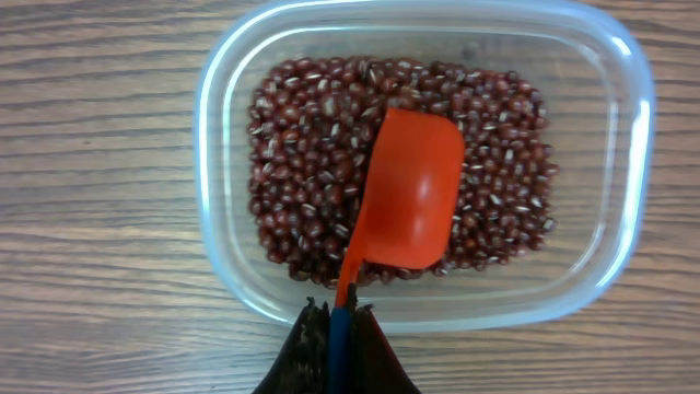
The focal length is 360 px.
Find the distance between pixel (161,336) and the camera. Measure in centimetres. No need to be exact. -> Approximately 20 cm
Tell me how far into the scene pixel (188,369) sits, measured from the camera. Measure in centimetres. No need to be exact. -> Approximately 20 cm
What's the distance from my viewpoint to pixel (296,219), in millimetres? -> Approximately 150 mm
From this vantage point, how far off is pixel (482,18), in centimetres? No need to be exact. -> Approximately 18 cm
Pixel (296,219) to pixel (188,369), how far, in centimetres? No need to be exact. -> Approximately 13 cm
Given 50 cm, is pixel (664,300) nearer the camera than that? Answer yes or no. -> Yes
